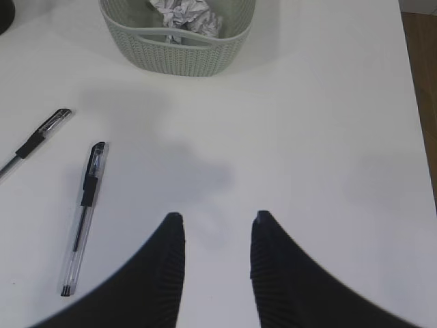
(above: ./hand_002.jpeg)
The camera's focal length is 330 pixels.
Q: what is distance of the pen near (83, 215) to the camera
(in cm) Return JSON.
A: {"value_cm": 33.3}
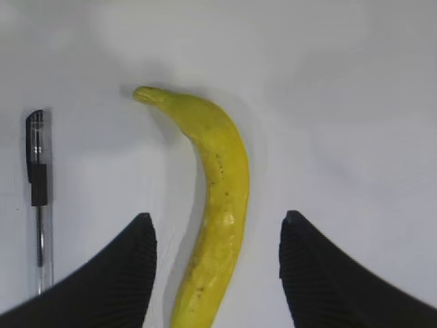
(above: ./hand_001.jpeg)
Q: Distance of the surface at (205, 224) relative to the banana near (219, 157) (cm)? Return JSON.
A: {"value_cm": 5.0}
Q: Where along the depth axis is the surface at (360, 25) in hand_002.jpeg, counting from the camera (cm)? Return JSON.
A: {"value_cm": 45.1}
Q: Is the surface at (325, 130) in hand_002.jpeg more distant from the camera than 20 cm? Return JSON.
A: {"value": true}
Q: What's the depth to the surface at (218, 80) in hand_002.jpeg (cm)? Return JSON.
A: {"value_cm": 40.2}
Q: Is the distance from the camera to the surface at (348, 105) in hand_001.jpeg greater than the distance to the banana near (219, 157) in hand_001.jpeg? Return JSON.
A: {"value": true}
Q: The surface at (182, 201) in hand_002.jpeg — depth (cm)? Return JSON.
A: {"value_cm": 35.1}
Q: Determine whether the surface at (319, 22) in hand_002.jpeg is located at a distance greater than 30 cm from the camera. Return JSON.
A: {"value": true}
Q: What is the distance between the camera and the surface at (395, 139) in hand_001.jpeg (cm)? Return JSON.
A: {"value_cm": 30.9}
